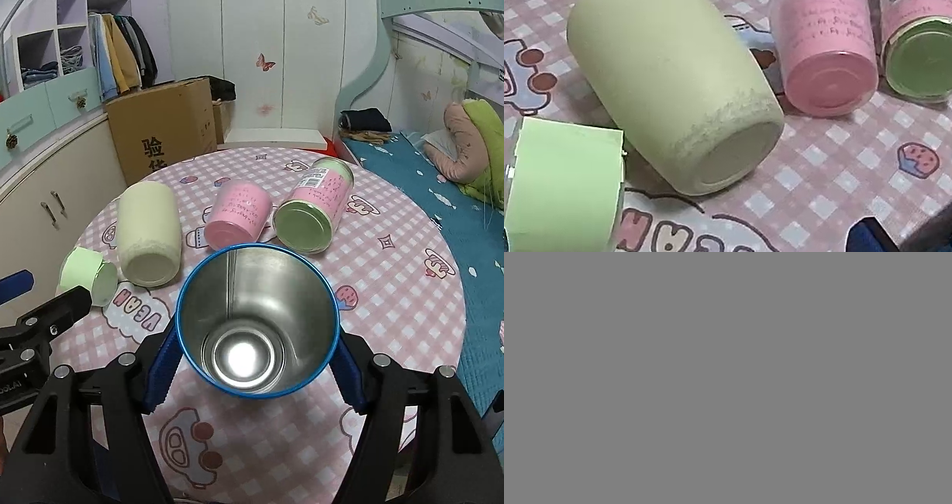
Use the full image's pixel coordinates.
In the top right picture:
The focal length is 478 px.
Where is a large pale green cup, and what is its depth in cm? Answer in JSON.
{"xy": [673, 79], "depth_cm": 20.0}
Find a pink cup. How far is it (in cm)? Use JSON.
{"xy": [824, 48], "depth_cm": 24.7}
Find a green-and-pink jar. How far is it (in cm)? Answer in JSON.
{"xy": [929, 21], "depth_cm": 25.8}
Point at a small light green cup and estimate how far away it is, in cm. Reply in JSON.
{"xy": [564, 195], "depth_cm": 16.8}
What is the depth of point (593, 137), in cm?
18.4
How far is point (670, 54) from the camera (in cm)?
20.5
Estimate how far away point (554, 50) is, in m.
0.30
